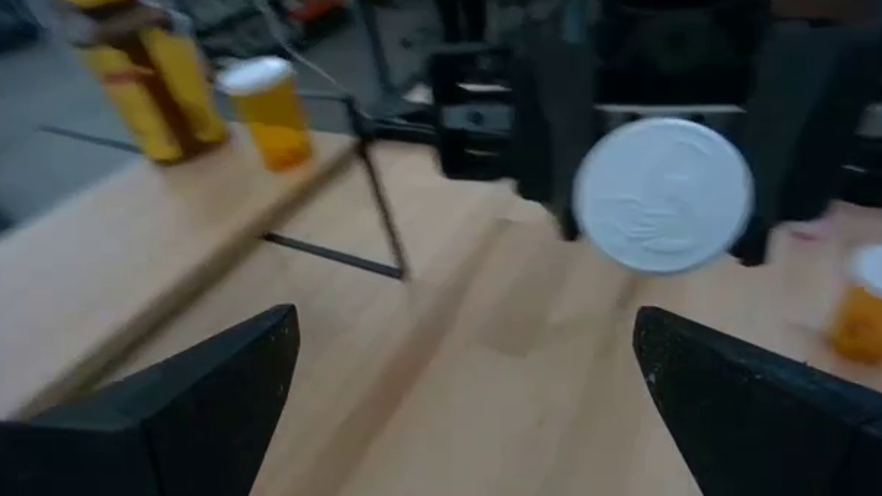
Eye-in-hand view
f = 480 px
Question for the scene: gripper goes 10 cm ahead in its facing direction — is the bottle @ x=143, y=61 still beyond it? Yes
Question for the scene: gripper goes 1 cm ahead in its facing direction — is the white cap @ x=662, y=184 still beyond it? Yes
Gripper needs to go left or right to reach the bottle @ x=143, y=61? The bottle @ x=143, y=61? left.
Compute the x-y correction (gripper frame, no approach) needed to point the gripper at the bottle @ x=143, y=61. The alignment correction needed for the bottle @ x=143, y=61 in the gripper frame is 22.3 cm left and 6.8 cm up.
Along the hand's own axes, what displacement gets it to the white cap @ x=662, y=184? It's 4.8 cm right, 3.0 cm up and 2.2 cm forward in the gripper's frame.
